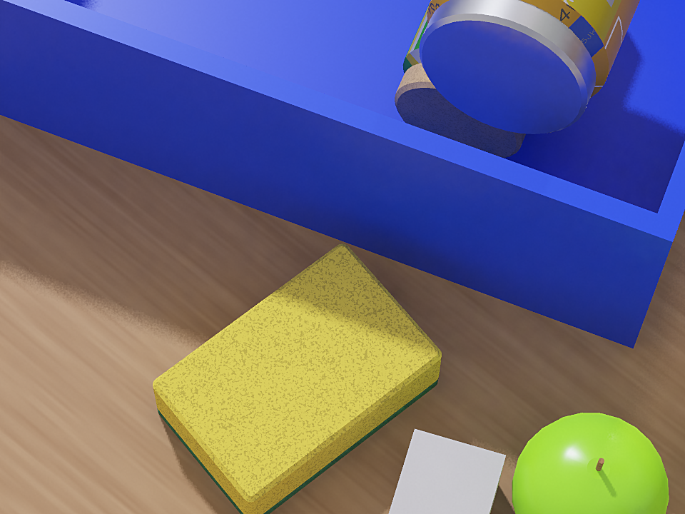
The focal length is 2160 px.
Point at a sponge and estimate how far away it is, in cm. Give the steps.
Position in the image: (297, 382)
Endpoints: (195, 459), (398, 303)
Size in the image = √((398 − 195)² + (459 − 303)²) = 256 px
Real size ≈ 11.4 cm
Depth = focal length × real size / size in the image = 2160 × 11.4 / 256 = 96.2 cm
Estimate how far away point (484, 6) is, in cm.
88.6
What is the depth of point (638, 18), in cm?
106.0
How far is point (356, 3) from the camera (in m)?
1.062
